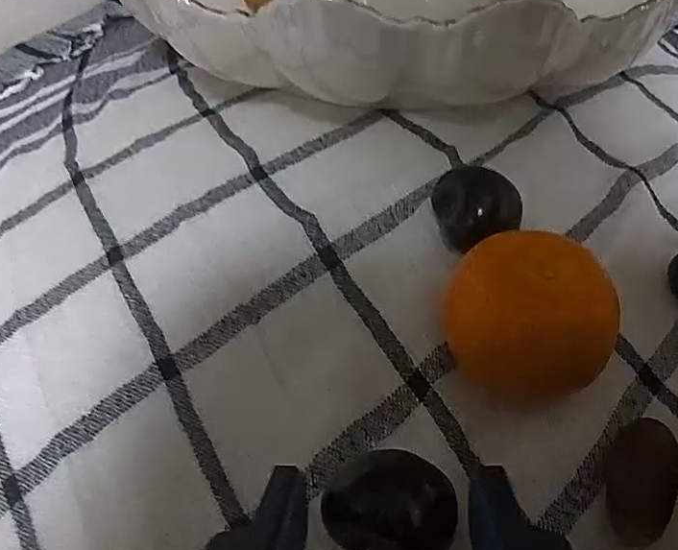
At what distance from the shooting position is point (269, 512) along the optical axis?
0.100 m

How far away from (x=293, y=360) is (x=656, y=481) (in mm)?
100

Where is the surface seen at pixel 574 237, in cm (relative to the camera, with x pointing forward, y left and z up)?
(18.5, -7.8, 1.4)

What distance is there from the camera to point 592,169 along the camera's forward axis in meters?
0.208

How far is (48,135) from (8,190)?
3.8 centimetres

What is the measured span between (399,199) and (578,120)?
0.307ft

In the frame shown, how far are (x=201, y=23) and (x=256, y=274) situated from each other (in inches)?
3.48

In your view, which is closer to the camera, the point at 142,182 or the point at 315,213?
the point at 315,213

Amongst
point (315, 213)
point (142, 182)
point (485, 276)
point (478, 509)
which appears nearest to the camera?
point (478, 509)

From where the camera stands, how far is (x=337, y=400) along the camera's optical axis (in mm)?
153

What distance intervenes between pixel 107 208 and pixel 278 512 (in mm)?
153

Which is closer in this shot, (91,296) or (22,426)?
(22,426)

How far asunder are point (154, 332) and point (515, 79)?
0.146m

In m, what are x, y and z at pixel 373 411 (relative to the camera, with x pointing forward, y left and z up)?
(0.150, -0.009, -0.035)

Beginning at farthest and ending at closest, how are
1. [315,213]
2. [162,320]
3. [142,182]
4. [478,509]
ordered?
[142,182], [315,213], [162,320], [478,509]

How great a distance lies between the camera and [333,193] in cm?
20.7

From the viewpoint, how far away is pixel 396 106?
230mm

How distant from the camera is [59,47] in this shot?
0.313m

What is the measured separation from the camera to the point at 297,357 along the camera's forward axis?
162 millimetres

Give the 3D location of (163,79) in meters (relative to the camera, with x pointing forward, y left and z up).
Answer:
(0.272, 0.087, 0.097)

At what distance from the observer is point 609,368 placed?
0.152 m

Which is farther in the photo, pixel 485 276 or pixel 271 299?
pixel 271 299

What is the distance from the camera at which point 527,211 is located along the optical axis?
19.4 cm
